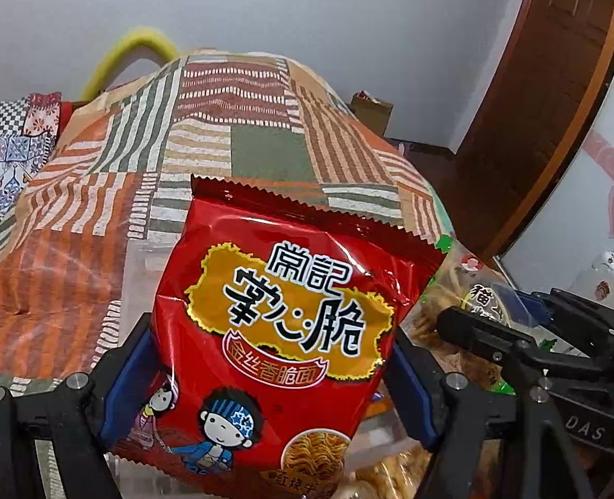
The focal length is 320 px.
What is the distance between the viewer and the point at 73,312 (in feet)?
0.664

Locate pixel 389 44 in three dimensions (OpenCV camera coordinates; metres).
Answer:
(0.491, -1.111, 1.434)

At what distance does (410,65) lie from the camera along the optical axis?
157.7 centimetres

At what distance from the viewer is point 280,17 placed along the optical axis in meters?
1.155

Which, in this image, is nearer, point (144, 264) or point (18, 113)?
point (144, 264)

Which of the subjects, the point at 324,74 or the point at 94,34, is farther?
the point at 324,74

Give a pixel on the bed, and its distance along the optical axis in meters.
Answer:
(217, 134), 0.396 meters

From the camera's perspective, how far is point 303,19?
3.929 ft

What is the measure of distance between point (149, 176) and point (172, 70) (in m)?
0.286

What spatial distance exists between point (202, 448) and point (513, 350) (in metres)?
0.128

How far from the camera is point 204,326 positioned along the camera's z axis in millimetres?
87

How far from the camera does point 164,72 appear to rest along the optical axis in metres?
0.470

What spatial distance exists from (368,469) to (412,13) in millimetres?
1907

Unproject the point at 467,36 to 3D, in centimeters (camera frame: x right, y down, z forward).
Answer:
(109.7, -133.5, 149.8)

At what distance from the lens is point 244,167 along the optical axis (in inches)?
14.92

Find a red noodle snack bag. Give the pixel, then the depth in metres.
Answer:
(283, 339), 0.090 metres

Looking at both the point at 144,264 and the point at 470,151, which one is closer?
the point at 144,264

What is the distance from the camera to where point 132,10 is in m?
0.870

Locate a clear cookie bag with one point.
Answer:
(452, 293)

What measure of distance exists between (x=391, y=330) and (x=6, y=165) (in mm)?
886
